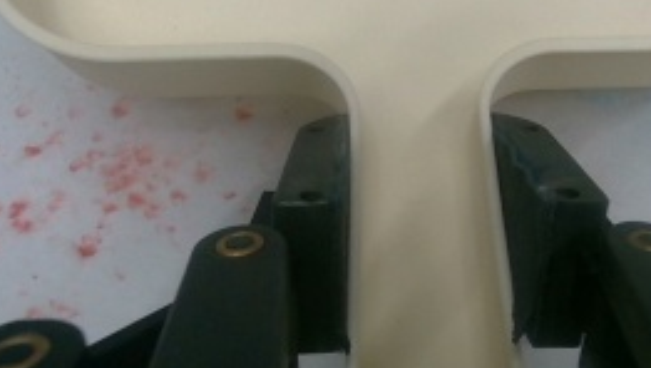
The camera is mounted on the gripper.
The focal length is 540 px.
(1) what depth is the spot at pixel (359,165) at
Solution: 0.098 metres
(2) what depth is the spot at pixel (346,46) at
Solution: 0.116 metres
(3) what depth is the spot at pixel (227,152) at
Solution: 0.140 metres
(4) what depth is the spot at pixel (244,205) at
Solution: 0.136 metres
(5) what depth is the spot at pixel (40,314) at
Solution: 0.138 metres
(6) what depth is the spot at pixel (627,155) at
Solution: 0.124 metres
